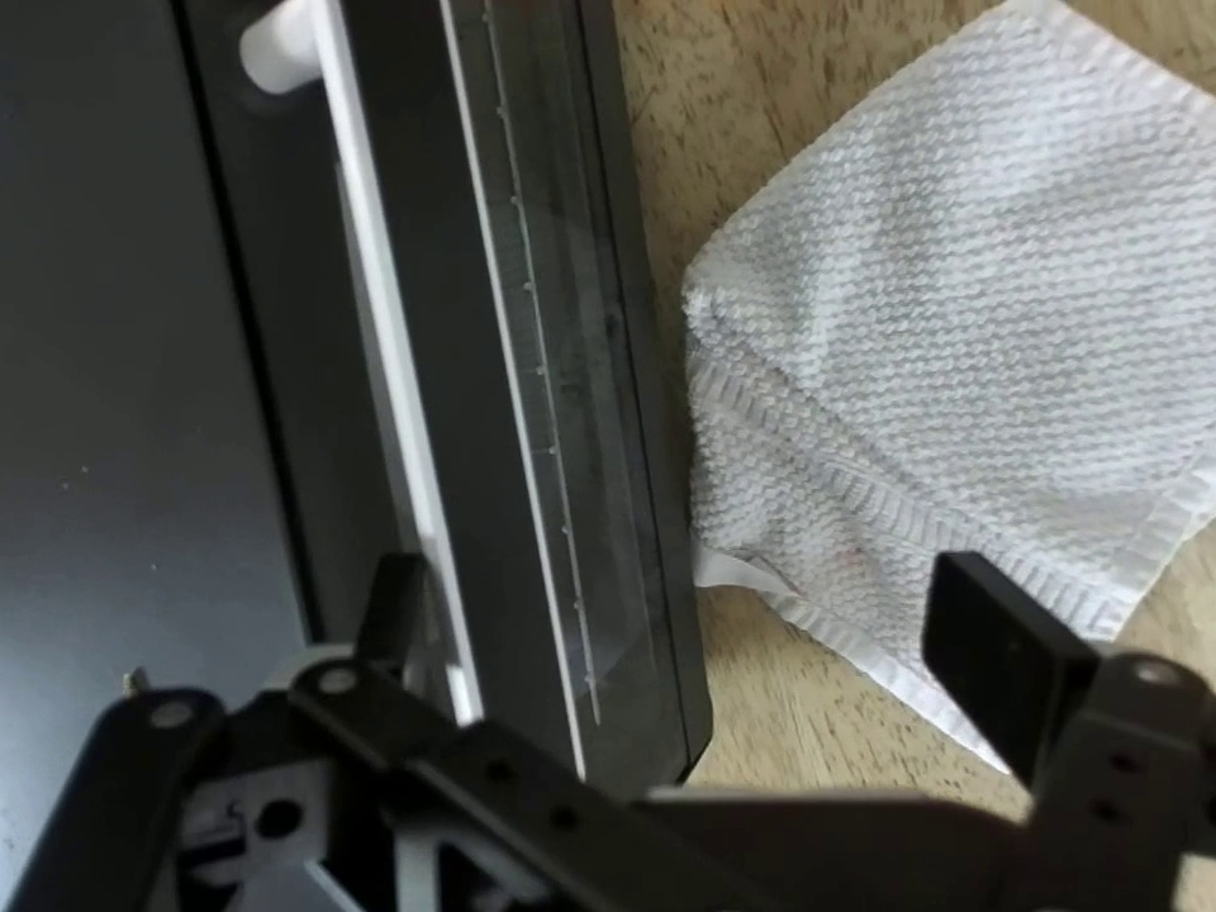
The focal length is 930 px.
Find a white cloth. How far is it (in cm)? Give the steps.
Pixel: (998, 299)
Edge pixels: (801, 154), (1177, 544)
Size in pixels = √((1177 − 801)² + (544 − 154)²) = 542 px
Actual size ≈ 16.0 cm
Depth = focal length × actual size / size in pixels = 930 × 16.0 / 542 = 27.5 cm
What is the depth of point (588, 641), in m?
0.272
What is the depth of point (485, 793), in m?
0.087
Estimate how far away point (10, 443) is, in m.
0.180
